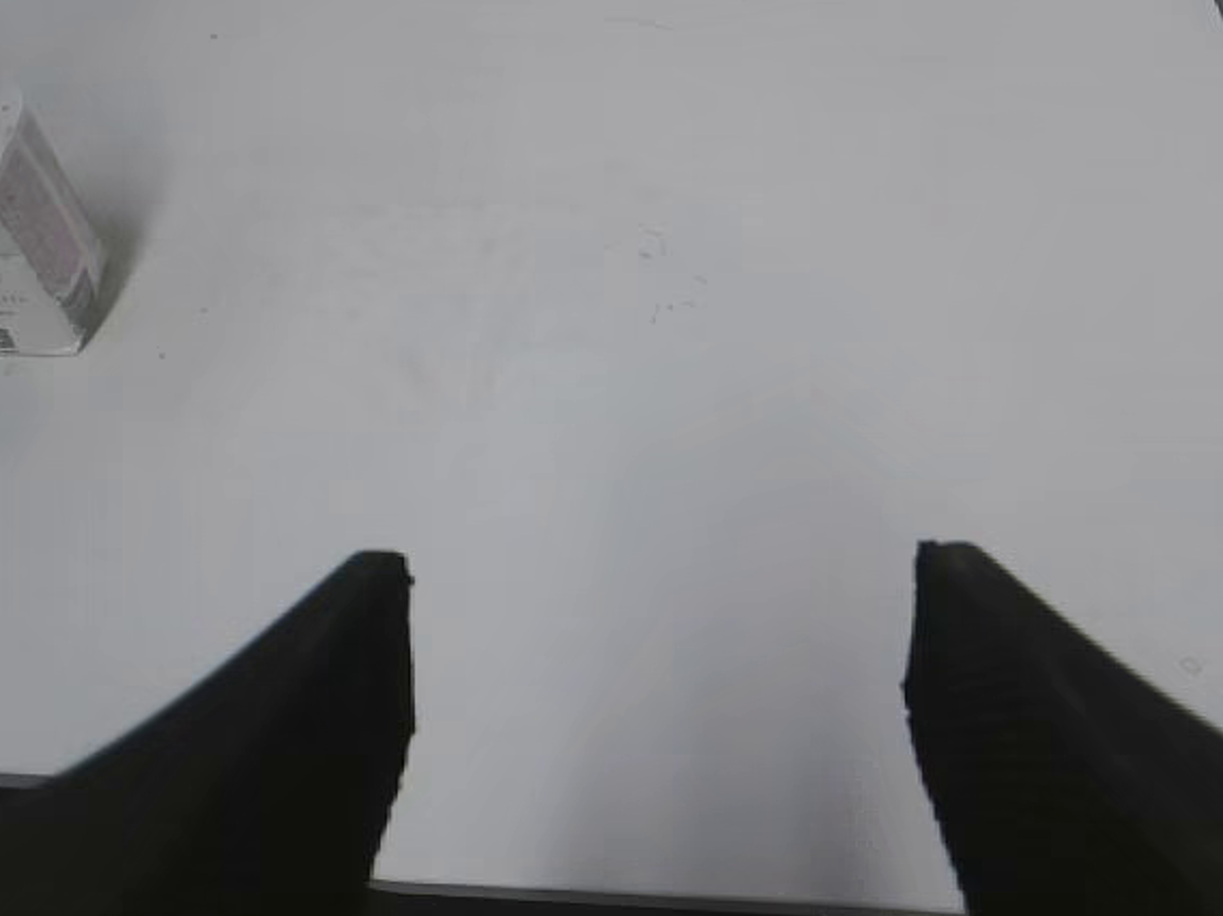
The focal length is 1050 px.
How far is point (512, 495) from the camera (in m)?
0.408
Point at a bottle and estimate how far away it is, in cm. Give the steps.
Pixel: (33, 231)
Opposite edges: (45, 134), (45, 355)
Size in pixels = 355 - 134 = 221 px
Actual size ≈ 8.9 cm
Distance = focal length · actual size / size in pixels = 1050 · 8.9 / 221 = 42.3 cm
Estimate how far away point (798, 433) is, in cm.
43.2
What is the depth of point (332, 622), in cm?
9.8
